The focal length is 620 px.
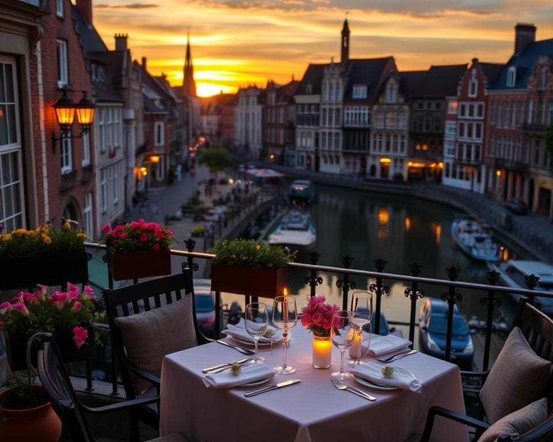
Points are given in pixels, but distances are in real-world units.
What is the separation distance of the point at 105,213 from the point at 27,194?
55.5 feet

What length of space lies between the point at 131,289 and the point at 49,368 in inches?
54.0

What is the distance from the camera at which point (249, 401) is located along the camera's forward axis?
3221 millimetres

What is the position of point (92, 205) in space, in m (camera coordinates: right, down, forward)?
(-6.36, -0.55, 21.56)

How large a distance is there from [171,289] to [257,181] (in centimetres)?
5938

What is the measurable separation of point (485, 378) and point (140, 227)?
2.95 m

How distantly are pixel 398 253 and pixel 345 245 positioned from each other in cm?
352

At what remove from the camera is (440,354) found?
56.4 ft

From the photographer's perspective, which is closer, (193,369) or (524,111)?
(193,369)

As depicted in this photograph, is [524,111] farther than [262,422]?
Yes

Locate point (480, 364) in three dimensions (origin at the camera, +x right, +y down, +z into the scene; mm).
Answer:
(5826, 4101, 17797)

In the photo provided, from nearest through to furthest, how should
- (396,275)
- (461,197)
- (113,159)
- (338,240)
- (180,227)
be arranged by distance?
(396,275) < (113,159) < (180,227) < (338,240) < (461,197)

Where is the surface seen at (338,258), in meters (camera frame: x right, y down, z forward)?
(3.32, 1.99, 33.47)

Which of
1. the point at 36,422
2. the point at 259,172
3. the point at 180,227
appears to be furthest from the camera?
the point at 259,172

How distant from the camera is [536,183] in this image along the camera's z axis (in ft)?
134

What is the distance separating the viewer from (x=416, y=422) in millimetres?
3521

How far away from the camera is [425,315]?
64.8 feet

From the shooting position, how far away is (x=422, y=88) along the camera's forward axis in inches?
2410

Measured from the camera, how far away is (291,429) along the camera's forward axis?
3.03 m

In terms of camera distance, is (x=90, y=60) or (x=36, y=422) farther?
(x=90, y=60)

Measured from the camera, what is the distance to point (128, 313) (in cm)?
426

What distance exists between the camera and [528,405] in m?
3.06

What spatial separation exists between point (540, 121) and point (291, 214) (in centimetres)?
1776
